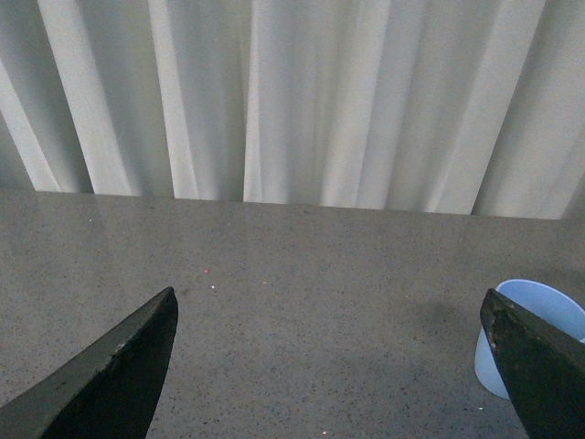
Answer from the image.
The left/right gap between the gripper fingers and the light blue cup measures 9.3 inches right.
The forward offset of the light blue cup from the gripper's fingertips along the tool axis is 7.6 inches.
